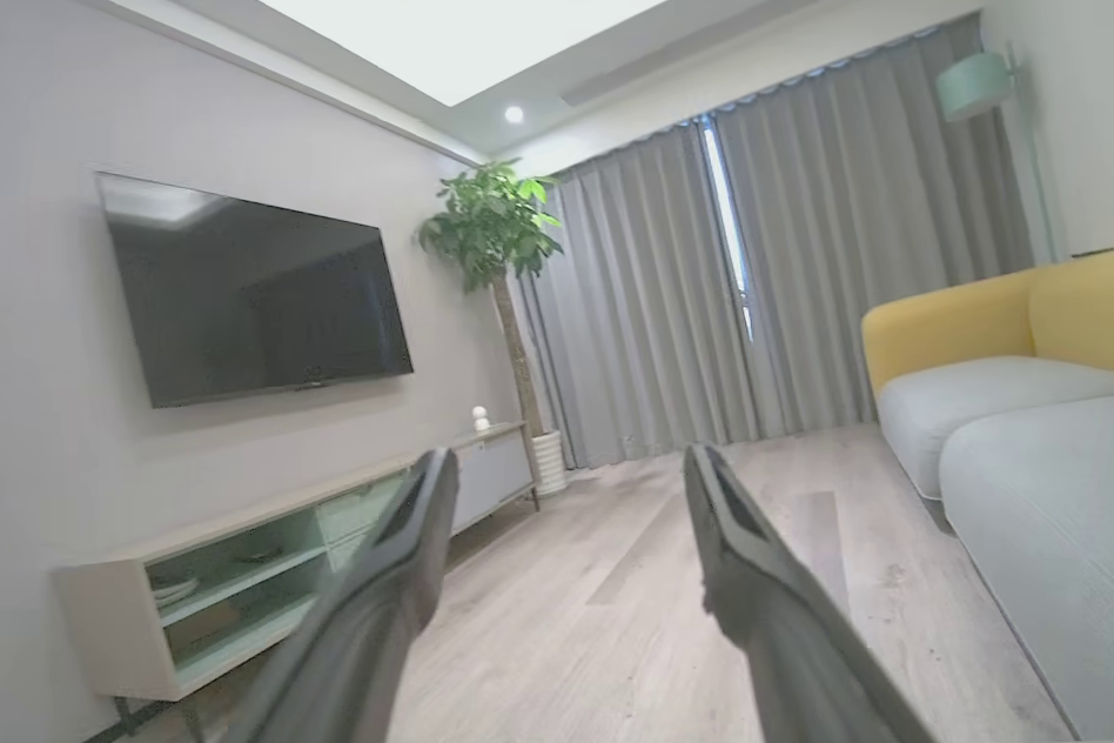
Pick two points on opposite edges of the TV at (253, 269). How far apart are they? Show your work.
Physical size ≈ 72.2 cm
Opposite edges: (244, 200), (271, 392)
Size in the image = √((271 - 244)² + (392 - 200)²) = 194 px
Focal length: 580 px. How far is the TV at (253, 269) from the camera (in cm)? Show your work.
Depth = focal length × physical size / size in the image = 580 × 72.2 / 194 = 215.9 cm
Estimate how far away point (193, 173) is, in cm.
203.2
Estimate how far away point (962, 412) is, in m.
1.521
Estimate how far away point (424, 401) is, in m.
2.979
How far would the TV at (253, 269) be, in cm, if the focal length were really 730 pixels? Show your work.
Depth = focal length × physical size / size in the image = 730 × 72.2 / 194 = 271.7 cm
